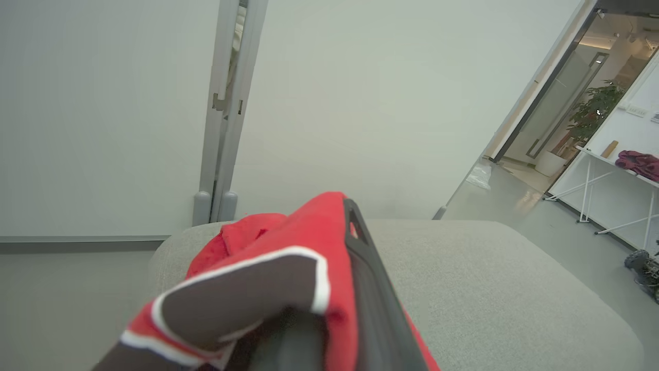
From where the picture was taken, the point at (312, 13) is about 0.544 m away.
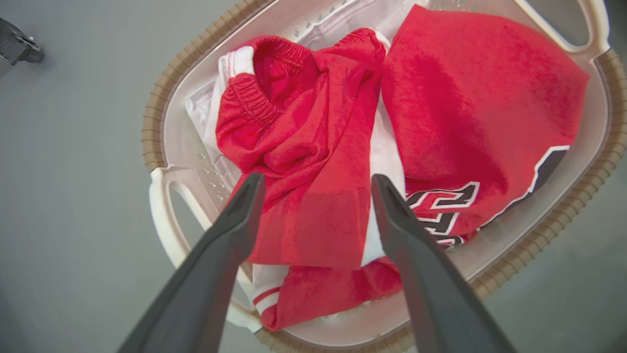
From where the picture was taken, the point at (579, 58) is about 0.175 m away.
